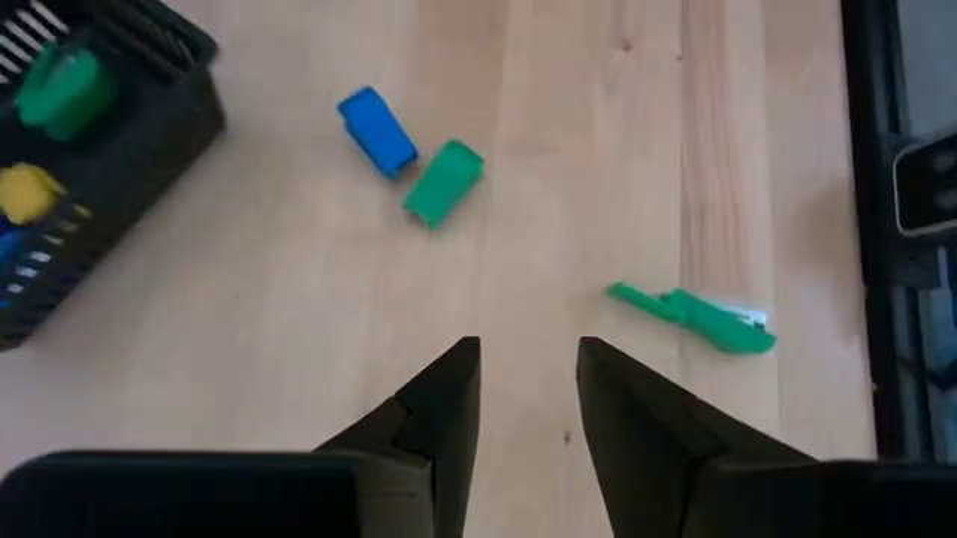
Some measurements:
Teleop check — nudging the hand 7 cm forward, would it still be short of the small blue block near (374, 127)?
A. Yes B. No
A
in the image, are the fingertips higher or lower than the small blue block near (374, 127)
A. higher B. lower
B
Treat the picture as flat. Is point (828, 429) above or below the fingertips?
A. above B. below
B
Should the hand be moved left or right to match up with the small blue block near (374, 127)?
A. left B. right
A
